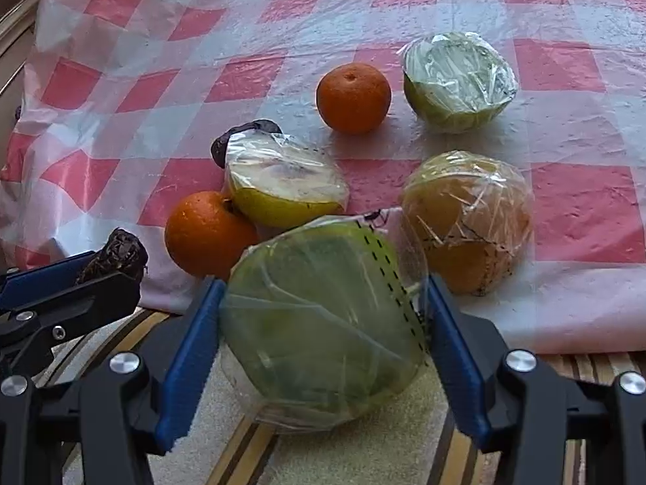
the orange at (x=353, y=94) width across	0.040 m
